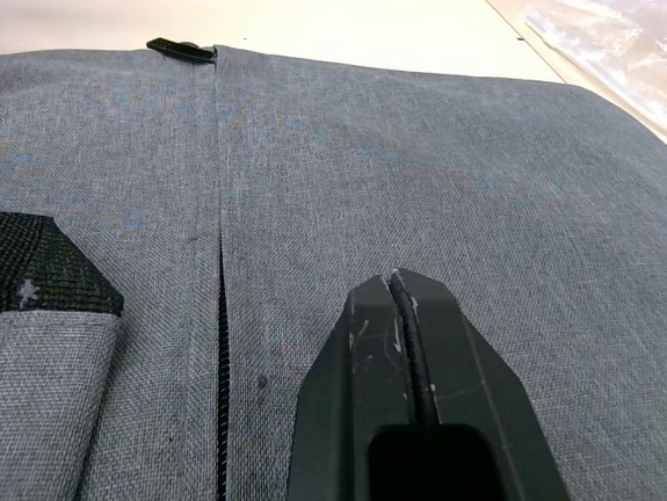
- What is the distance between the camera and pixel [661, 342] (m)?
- About 0.107 m from the camera.
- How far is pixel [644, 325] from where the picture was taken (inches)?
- It's 4.3 in away.
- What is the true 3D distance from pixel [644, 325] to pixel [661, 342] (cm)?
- My estimate is 0.5 cm.
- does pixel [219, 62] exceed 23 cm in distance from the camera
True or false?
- false
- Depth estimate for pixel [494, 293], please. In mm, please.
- The camera is 111 mm from pixel [494, 293].
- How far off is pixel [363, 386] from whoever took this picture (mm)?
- Its depth is about 60 mm.
